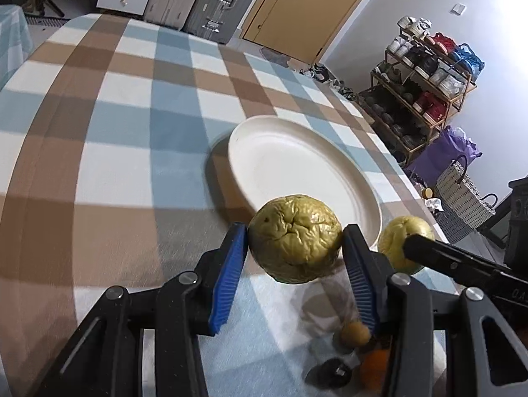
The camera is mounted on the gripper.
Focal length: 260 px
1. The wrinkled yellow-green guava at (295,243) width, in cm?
Roughly 4.3 centimeters.
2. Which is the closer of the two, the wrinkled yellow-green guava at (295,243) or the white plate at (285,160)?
Pretty sure it's the wrinkled yellow-green guava.
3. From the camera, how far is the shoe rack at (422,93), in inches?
60.6 inches.
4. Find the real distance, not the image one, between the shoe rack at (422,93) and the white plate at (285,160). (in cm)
It's about 157.8 centimeters.
